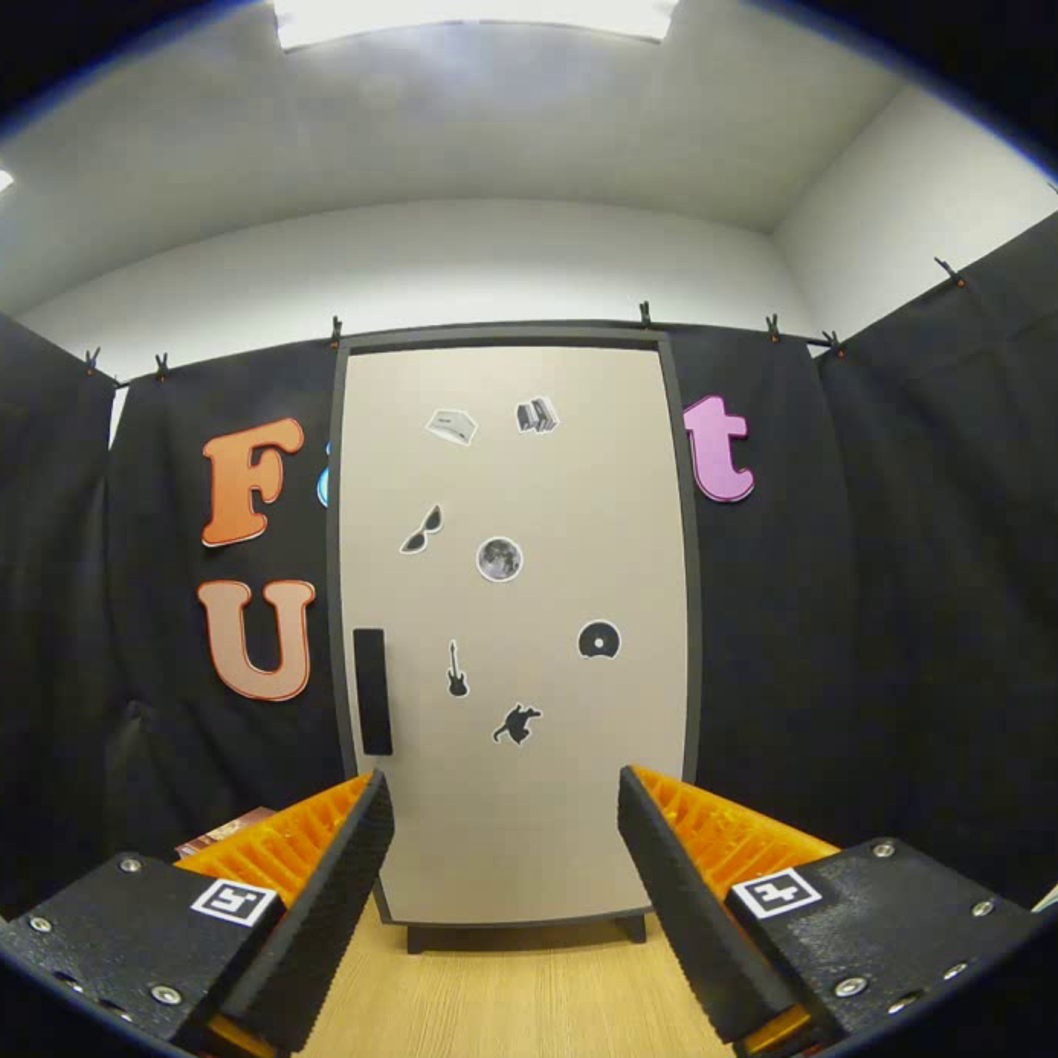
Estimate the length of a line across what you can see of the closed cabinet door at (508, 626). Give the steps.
Real span: about 35.5 cm
Edge pixels: (343, 629), (697, 623)
Span in the image = sqrt((697 - 343)^2 + (629 - 623)^2) = 354 px
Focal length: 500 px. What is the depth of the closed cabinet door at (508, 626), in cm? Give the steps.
Distance from the camera = focal length * real span / span in the image = 500 * 35.5 / 354 = 50.1 cm
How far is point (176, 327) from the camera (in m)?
1.200
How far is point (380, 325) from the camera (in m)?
1.235
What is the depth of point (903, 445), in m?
0.819
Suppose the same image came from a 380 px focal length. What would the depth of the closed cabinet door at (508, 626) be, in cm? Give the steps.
Distance from the camera = focal length * real span / span in the image = 380 * 35.5 / 354 = 38.1 cm
